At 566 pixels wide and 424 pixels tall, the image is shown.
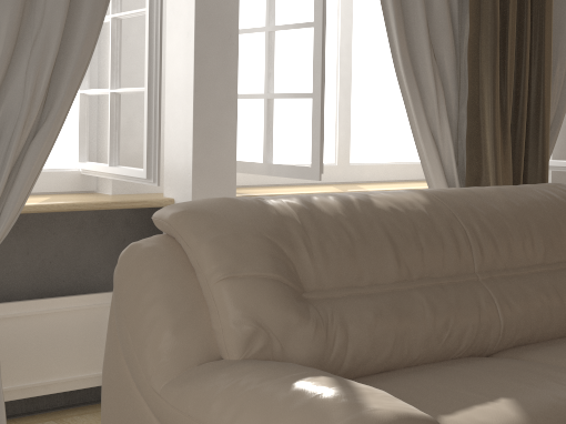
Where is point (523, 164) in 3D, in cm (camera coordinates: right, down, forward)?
(100, -20, 413)

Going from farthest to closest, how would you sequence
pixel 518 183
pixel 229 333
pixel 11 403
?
1. pixel 518 183
2. pixel 11 403
3. pixel 229 333

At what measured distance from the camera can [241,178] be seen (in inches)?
171

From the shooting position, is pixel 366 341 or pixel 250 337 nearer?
pixel 250 337

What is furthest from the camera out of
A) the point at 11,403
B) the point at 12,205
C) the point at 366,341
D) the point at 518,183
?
the point at 518,183

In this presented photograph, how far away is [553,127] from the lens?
14.3ft

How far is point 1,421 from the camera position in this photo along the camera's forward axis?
2.85 m

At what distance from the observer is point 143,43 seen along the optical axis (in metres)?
3.86

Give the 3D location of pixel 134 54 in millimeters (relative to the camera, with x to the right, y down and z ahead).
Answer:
(-585, -620, 3839)

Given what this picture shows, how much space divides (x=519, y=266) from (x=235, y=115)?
4.09ft

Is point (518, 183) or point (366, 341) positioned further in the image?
point (518, 183)

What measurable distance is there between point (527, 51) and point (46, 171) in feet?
6.61

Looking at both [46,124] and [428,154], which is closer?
[46,124]

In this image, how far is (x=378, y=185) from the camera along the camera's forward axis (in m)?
4.63

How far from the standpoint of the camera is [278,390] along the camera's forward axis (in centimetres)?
208

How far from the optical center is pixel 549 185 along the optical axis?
136 inches

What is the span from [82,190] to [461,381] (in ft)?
6.36

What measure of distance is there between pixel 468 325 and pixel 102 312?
1.54 m

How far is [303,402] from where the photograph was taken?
2.01 meters

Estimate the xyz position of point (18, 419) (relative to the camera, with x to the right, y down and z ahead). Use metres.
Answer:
(-0.97, 0.75, 3.63)

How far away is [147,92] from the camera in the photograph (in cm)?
326

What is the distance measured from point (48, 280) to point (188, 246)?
1.39m

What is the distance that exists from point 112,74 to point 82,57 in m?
0.61
